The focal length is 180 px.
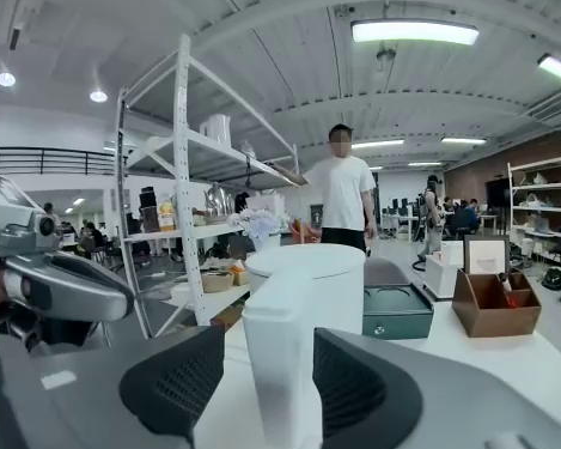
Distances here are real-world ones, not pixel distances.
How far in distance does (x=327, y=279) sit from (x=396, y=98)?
3619 millimetres

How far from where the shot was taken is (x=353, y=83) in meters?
2.272

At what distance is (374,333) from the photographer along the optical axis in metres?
0.335

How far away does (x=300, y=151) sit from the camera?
16.890 ft

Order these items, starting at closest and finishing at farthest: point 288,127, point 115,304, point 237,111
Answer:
point 115,304 → point 237,111 → point 288,127

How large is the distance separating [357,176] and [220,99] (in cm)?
125.2

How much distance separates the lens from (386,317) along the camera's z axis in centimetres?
32.9

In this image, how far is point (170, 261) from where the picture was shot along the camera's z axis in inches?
142.71

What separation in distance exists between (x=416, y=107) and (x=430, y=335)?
408.5 cm

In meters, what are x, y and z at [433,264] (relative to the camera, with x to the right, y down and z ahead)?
(1.727, 0.407, 1.681)

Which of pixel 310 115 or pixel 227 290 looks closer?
pixel 227 290

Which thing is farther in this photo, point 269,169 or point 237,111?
point 269,169

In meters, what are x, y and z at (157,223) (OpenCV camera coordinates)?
(-0.647, -0.016, 0.842)

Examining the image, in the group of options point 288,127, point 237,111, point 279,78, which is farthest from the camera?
point 288,127

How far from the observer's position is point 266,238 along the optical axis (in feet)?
1.466

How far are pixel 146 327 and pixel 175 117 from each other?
1.205 meters

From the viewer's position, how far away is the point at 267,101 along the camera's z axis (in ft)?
8.790

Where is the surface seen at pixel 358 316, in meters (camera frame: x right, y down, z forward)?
(0.085, 0.097, 0.173)

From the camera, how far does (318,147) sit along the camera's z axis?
16.530 ft

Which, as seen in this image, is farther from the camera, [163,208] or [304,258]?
[163,208]

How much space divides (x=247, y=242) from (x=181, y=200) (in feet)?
3.651

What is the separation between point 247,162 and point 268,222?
2.529ft

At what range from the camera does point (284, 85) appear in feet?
7.609
